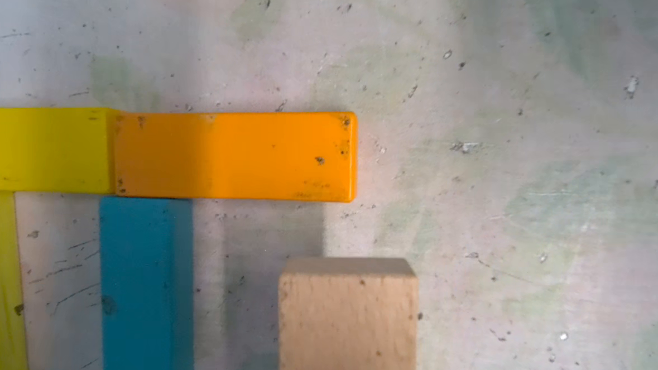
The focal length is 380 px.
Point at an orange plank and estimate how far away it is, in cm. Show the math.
Position in the image: (221, 155)
Edges: (115, 157), (356, 157)
Span in the image = 356 - 115 = 241 px
Actual span: about 8.5 cm
Distance from the camera = focal length * actual span / span in the image = 380 * 8.5 / 241 = 13.4 cm
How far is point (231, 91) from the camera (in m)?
0.140
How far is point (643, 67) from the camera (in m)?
0.124
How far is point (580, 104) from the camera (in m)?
0.127
